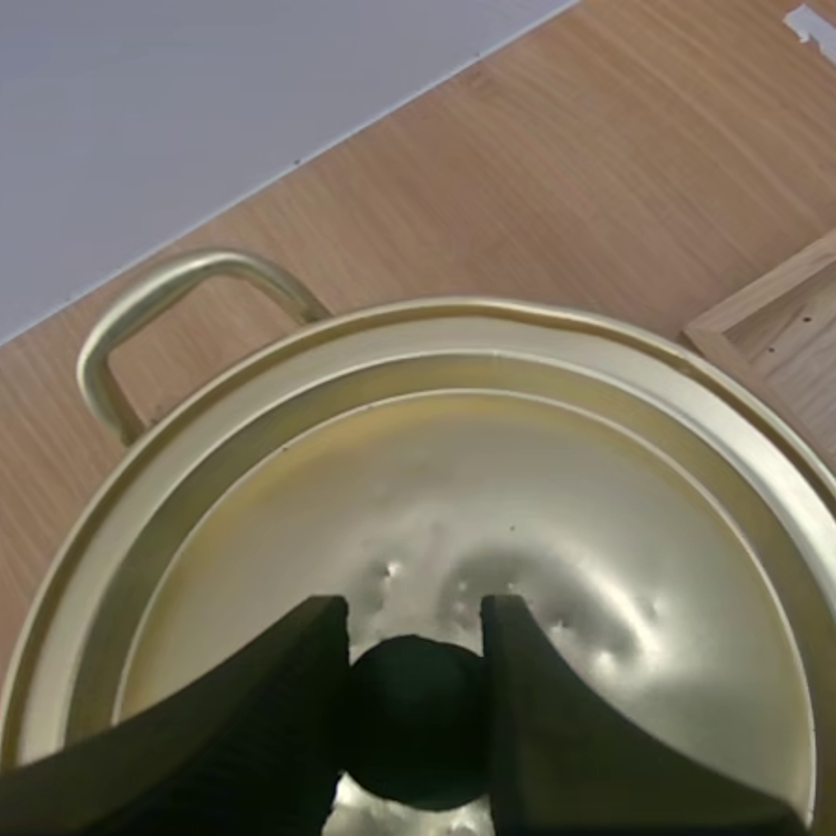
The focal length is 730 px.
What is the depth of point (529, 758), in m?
0.066
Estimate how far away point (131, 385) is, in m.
0.249
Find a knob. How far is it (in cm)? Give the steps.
Pixel: (418, 717)
Endpoints: (414, 635), (414, 807)
Apparent size = 807 - 635 = 172 px
True size ≈ 2.6 cm
Distance from the camera = focal length × true size / apparent size = 730 × 2.6 / 172 = 11.0 cm
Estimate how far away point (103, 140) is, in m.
0.287
